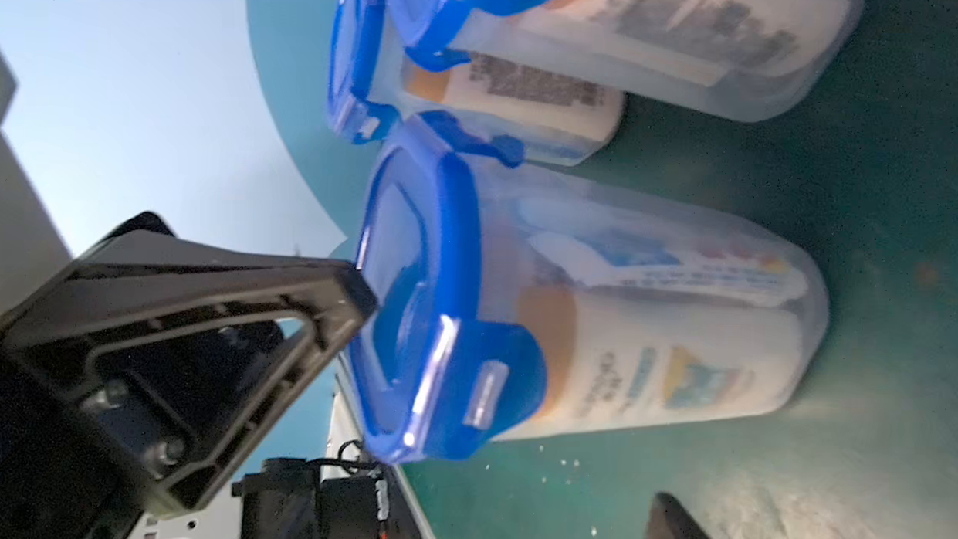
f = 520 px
<question>Which vertical adjustment, up or down in the camera picture, aims the jaws straight at the lid at column 450, row 372?
[1] down
[2] up</question>
<answer>[2]</answer>
<question>Give the depth of the lid at column 450, row 372 relative to the camera.
[1] 18.2 centimeters
[2] 11.5 centimeters
[3] 45.1 centimeters
[4] 28.6 centimeters</question>
<answer>[2]</answer>
<question>How far to the left or right of where the gripper is pointing is the lid at column 450, row 372?</question>
<answer>left: 0.5 centimeters</answer>
